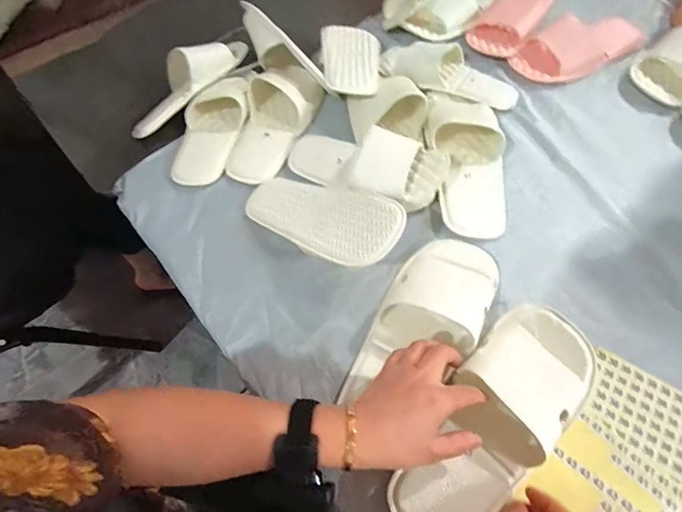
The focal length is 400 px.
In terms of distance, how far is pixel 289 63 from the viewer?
66.1 centimetres

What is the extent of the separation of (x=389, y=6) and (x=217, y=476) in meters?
0.770

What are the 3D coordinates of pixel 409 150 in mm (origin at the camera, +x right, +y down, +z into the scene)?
(88, -138, 525)

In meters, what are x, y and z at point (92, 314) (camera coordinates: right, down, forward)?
(-0.758, 0.177, 1.185)

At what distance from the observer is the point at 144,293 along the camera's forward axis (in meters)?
1.212

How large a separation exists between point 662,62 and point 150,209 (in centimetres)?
82.4

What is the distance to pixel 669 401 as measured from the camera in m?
0.448

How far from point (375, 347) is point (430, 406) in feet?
0.396

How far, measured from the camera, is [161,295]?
121.9cm

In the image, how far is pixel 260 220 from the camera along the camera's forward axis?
540mm

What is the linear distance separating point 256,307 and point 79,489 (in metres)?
0.274

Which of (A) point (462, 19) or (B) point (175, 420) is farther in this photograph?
(A) point (462, 19)

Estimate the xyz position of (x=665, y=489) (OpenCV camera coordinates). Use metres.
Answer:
(0.321, 0.232, 0.410)

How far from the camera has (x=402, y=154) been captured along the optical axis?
0.524m

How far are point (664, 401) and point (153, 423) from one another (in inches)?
20.37

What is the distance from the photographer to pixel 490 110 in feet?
2.028

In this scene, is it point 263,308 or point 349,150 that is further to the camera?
point 349,150

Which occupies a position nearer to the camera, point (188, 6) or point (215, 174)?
point (215, 174)

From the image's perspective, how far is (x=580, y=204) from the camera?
0.561 m

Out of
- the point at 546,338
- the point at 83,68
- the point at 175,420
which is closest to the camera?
the point at 175,420

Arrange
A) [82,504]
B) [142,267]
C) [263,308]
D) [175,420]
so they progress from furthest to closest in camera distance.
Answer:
[142,267]
[263,308]
[175,420]
[82,504]

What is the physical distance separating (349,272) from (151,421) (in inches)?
11.42

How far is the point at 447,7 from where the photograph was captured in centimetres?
70.3
